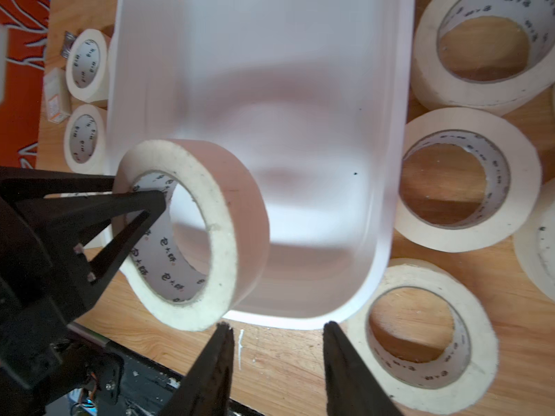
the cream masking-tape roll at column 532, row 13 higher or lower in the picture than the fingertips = Higher.
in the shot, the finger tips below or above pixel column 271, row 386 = Above.
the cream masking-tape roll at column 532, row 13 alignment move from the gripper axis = 21.6 cm to the right, 13.4 cm up.
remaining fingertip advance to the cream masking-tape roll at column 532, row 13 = 18.4 cm.
